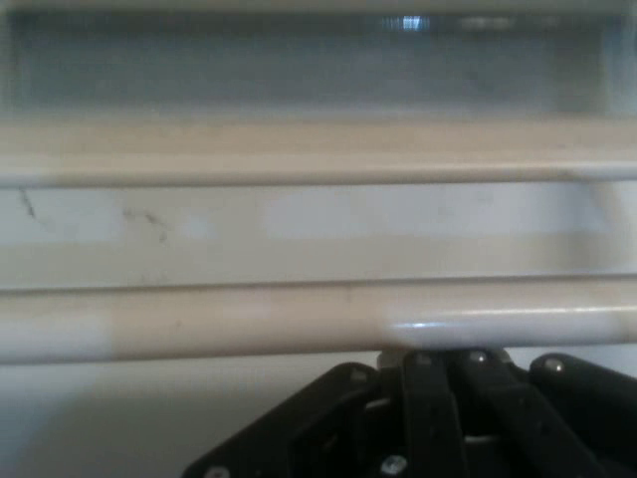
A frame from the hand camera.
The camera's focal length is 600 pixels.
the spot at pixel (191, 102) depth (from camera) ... 29.2 cm.
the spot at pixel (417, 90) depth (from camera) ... 29.6 cm.
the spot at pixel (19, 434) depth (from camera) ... 26.0 cm.
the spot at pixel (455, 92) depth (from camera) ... 29.7 cm.
